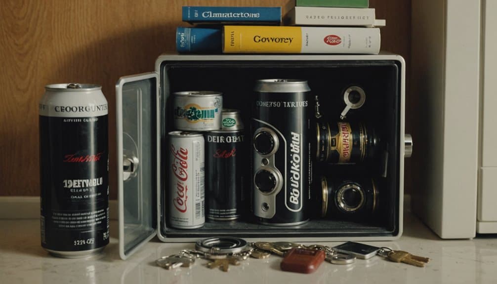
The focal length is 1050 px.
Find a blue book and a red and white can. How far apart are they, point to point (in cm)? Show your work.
Blue book: pixel (231, 14), depth ≈ 109.1 cm
Red and white can: pixel (186, 180), depth ≈ 110.7 cm
Offset in the image plane ≈ 17.9 cm
Depth offset = 110.7 − 109.1 = 1.6 cm
Straight-line distance = √(offset in the image plane² + depth offset²) = √(17.9² + 1.6²) = 18.0 cm
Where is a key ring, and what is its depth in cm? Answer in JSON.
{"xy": [222, 245], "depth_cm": 107.7}
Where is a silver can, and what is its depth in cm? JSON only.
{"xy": [73, 170], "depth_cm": 103.7}
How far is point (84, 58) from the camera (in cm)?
122.4
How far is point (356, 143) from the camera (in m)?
1.141
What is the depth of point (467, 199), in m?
1.104
